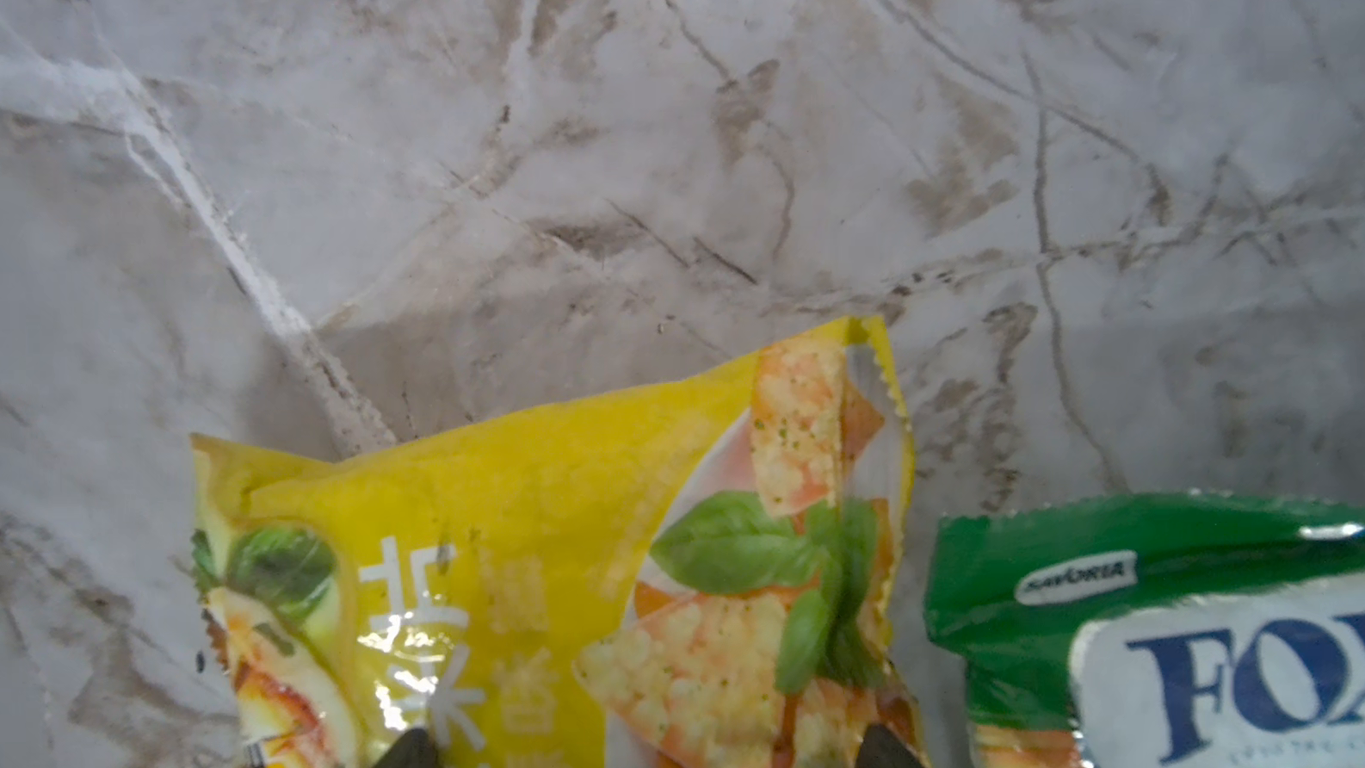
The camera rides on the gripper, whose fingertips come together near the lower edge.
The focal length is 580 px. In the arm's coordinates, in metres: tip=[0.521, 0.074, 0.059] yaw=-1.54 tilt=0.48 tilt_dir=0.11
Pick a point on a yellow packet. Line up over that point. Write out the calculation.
Yellow packet: pixel (593, 585)
Going straight down, the gripper lands at: (640, 758)
Offset right in the picture ≈ -0.006 m
Offset up in the picture ≈ 0.028 m
Picture right, in the arm's axes = (cos(yaw), sin(yaw)) = (cos(-1.54), sin(-1.54)) = (0.031, -1.000)
Picture up, in the arm's axes = (-sin(yaw), cos(yaw)) = (1.000, 0.031)
Move = offset right * picture right + offset up * picture up = -0.006 * (0.031, -1.000) + 0.028 * (1.000, 0.031) = (0.028, 0.007) m
New position = tip + move = (0.521, 0.074) + (0.028, 0.007) = (0.549, 0.081) m
Length of the move = sqrt(0.028^2 + 0.007^2) = 0.029 m
Lined up before moving (within 0.02 m)? 0.029 >= 0.02, so no
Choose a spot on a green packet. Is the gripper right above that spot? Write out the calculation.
Green packet: pixel (1224, 659)
Going straight down, the gripper lands at: (640, 758)
Offset right in the picture ≈ 0.102 m
Offset up in the picture ≈ 0.012 m
Picture right, in the arm's axes = (cos(yaw), sin(yaw)) = (cos(-1.54), sin(-1.54)) = (0.031, -1.000)
Picture up, in the arm's axes = (-sin(yaw), cos(yaw)) = (1.000, 0.031)
Move = offset right * picture right + offset up * picture up = 0.102 * (0.031, -1.000) + 0.012 * (1.000, 0.031) = (0.015, -0.102) m
New position = tip + move = (0.521, 0.074) + (0.015, -0.102) = (0.536, -0.028) m
Length of the move = sqrt(0.015^2 + (-0.102)^2) = 0.103 m
Lined up (within 0.02 m)? 0.103 >= 0.02, so no
